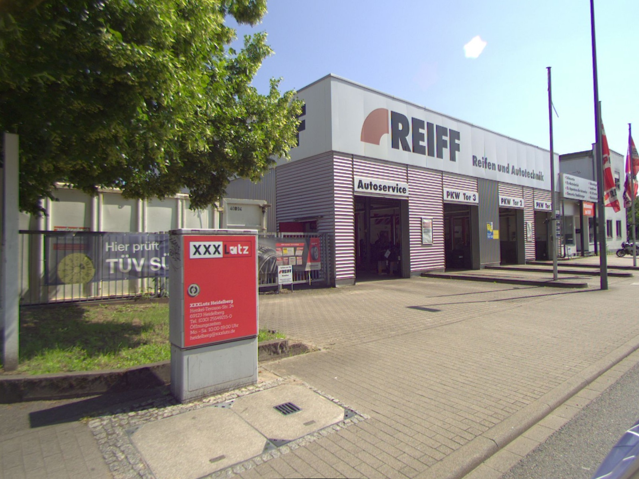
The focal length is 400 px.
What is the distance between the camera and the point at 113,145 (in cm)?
418

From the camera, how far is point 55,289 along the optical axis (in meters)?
8.42

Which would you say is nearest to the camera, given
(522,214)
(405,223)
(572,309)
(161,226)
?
(572,309)

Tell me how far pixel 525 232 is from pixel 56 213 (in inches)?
862

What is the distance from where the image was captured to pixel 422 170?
16.0 metres

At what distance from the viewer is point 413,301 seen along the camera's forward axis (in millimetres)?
9168

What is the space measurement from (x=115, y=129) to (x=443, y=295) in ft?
28.5

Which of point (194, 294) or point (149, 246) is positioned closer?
point (149, 246)

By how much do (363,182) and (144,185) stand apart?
7801mm

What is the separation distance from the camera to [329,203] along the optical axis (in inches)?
509

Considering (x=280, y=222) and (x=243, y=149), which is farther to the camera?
(x=280, y=222)

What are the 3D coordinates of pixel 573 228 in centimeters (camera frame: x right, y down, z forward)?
(1788, -72, 2783)

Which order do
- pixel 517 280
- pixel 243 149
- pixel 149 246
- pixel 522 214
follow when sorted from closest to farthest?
pixel 243 149
pixel 149 246
pixel 517 280
pixel 522 214

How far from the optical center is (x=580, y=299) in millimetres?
9414

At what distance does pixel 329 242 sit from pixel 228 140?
7.43 meters

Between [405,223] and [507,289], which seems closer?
[507,289]

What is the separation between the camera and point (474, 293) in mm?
10686

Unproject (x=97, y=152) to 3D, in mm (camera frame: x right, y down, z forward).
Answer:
(-2255, -847, 4023)

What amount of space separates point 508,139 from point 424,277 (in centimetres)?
1041

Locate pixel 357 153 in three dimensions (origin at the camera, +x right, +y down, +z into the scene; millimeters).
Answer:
(1288, -2835, 13471)

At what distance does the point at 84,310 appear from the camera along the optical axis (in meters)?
7.55

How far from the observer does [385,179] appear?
14447 mm

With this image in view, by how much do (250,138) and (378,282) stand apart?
937 cm
